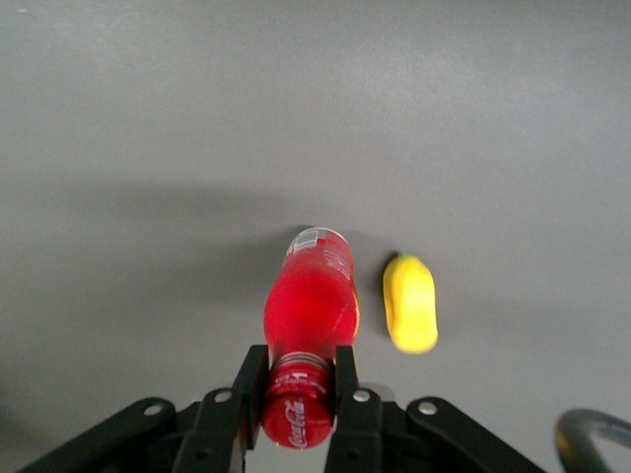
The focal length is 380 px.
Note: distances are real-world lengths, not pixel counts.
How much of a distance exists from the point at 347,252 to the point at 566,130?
0.708ft

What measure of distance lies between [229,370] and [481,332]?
0.253m

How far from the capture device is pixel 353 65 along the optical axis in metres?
0.300

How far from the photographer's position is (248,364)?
133mm

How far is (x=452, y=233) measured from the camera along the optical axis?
34.0cm

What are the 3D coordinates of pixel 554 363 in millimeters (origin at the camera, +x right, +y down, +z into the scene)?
(237, 128, 380)

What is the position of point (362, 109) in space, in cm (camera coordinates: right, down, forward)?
(3.5, -10.4, 31.0)

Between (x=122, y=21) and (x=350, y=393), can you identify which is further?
(x=122, y=21)

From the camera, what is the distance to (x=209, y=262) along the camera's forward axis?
34.8cm

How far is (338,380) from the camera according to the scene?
12.0 centimetres

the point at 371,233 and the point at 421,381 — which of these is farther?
the point at 421,381

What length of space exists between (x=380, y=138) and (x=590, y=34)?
0.587ft

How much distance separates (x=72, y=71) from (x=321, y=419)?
12.94 inches

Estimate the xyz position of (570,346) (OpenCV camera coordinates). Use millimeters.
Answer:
(249, 109, 374)

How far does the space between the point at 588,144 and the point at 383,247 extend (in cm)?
19.3

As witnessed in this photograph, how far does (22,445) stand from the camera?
1.346 feet

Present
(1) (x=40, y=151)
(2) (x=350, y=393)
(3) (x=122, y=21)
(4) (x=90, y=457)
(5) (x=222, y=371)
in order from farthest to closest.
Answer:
(5) (x=222, y=371) → (1) (x=40, y=151) → (3) (x=122, y=21) → (2) (x=350, y=393) → (4) (x=90, y=457)

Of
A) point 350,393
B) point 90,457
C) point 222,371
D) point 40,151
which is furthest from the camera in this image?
point 222,371

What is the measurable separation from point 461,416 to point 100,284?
0.353 meters

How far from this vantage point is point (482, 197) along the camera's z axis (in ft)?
1.085

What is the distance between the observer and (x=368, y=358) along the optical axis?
378 mm

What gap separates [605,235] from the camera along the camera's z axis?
0.341 m

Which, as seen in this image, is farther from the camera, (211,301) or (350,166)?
(211,301)
